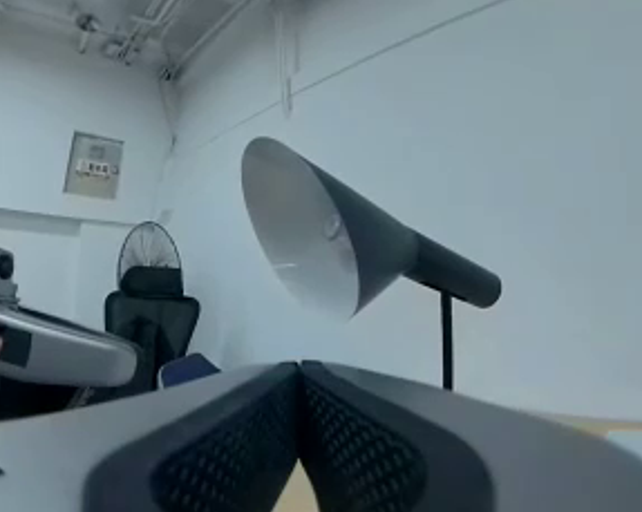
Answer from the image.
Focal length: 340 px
From the lens, the spot at (439,157) is about 1.17 metres away.
The estimated distance from the spot at (108,36) to the spot at (124,21) is 0.20 metres.
In this image, the depth of the spot at (182,19) is roughly 2.32 metres.
Straight-line distance, the spot at (426,200) to the spot at (439,157): 0.16 metres.
